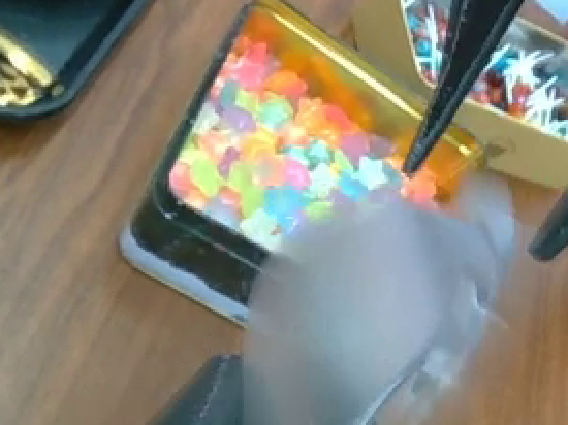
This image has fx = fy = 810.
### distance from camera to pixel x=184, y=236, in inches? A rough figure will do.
Estimated at 14 in.

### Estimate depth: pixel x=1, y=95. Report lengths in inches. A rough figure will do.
I'd say 15 in.

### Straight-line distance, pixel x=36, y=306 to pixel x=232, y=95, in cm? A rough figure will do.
roughly 17 cm

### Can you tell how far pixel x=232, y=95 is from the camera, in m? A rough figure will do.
Its depth is about 0.45 m.

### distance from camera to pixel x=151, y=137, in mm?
Pixel x=151, y=137 sits about 428 mm away.

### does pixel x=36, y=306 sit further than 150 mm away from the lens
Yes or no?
yes

